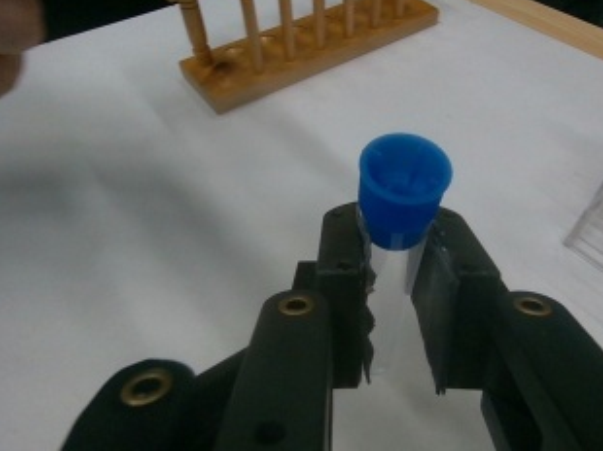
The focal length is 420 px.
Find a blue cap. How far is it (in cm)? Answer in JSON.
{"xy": [405, 189], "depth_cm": 7.0}
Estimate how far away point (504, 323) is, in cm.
6.8
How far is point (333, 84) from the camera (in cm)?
35.5
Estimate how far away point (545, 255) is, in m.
0.246
